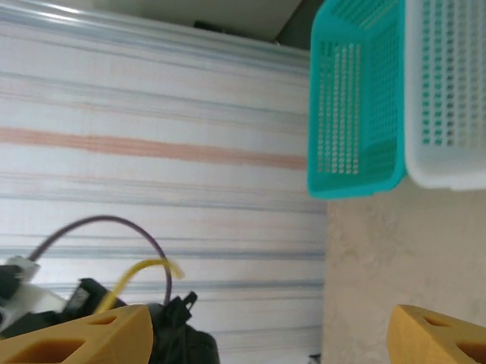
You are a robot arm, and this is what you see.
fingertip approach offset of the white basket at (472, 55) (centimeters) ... 33.9
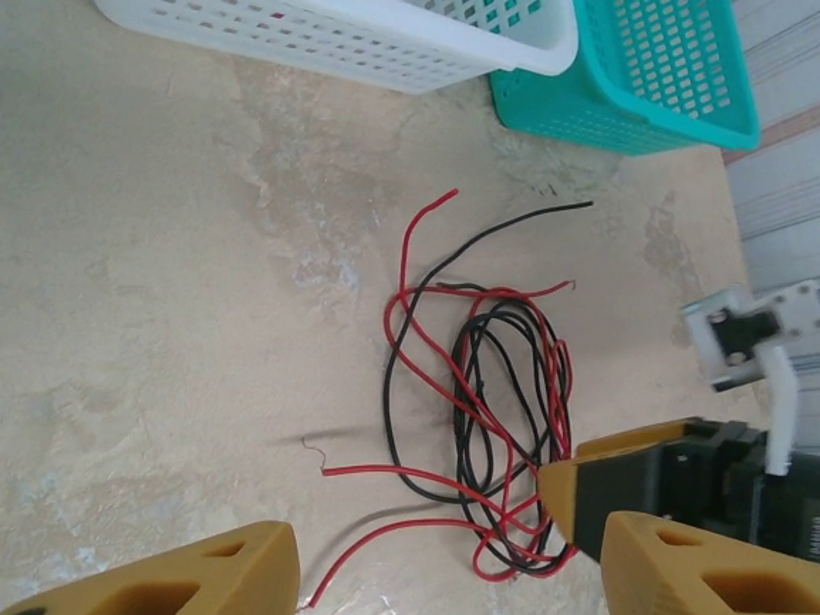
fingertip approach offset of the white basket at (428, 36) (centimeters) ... 20.8
